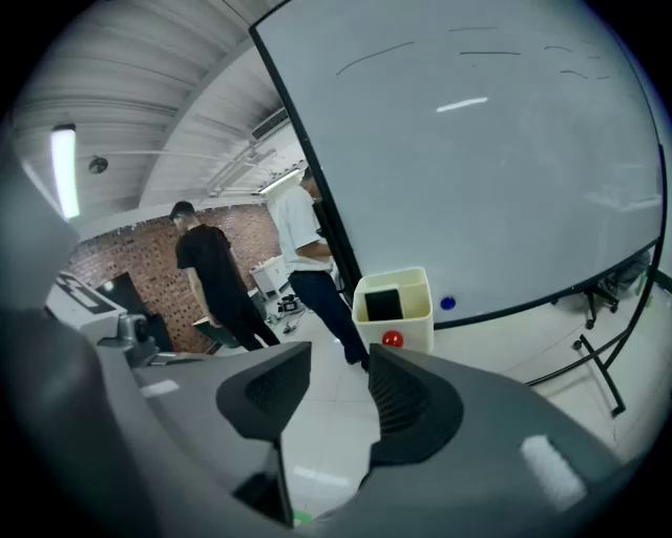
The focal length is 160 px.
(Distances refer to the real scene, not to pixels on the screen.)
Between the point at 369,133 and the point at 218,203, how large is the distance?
3149 mm

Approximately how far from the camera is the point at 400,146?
0.687 ft

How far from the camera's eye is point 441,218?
0.236 m

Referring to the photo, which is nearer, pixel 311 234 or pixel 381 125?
pixel 381 125

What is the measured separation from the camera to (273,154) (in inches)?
79.37

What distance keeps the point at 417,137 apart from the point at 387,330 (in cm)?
30.1

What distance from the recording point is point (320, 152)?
0.809 feet

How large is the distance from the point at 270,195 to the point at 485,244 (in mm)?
3890

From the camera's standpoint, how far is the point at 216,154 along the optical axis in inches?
59.10

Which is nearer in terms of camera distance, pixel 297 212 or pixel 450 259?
pixel 450 259

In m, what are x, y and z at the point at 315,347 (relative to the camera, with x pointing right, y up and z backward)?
(-0.217, -0.790, -1.446)

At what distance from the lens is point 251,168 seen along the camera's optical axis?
80.91 inches

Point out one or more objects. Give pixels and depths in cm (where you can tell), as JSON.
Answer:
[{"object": "black eraser", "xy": [383, 303]}, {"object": "whiteboard box", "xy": [414, 321], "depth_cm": 19.6}, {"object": "red round knob", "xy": [392, 339], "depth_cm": 20.4}]

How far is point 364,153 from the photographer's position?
0.231m

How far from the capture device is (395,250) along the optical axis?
0.923 feet

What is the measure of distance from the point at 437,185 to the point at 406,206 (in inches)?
2.43

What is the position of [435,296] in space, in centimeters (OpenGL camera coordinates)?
(19.8, -6.2, -29.1)
